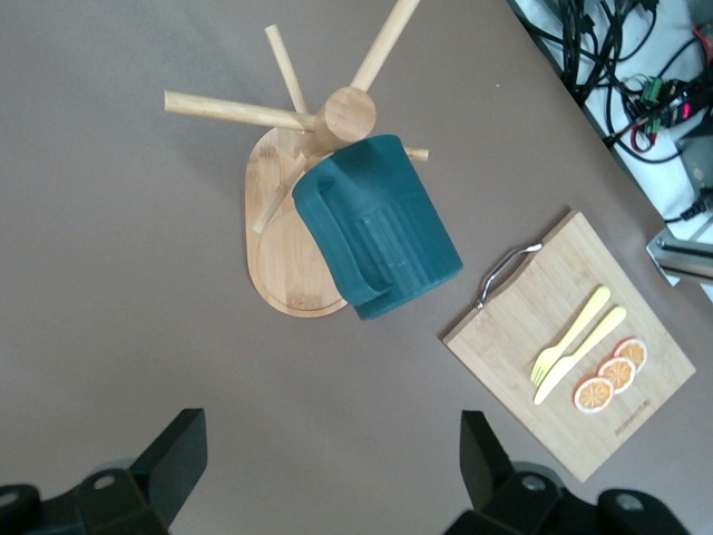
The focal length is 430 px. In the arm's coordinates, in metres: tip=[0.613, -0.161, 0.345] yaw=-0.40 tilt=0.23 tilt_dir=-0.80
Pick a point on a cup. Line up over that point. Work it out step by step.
Cup: pixel (378, 226)
Where the gripper would land: (287, 277)
Offset right in the picture ≈ 0.041 m
Offset up in the picture ≈ 0.072 m
Picture right, in the arm's axes = (cos(yaw), sin(yaw)) = (cos(-0.40), sin(-0.40)) = (0.921, -0.389)
Picture up, in the arm's axes = (-sin(yaw), cos(yaw)) = (0.389, 0.921)
Move = offset right * picture right + offset up * picture up = 0.041 * (0.921, -0.389) + 0.072 * (0.389, 0.921) = (0.066, 0.050) m
Target = tip + move = (0.613, -0.161) + (0.066, 0.050) = (0.679, -0.111) m
Length of the move = sqrt(0.066^2 + 0.050^2) = 0.083 m
Lined up to begin with (within 0.02 m)? 0.083 >= 0.02, so no
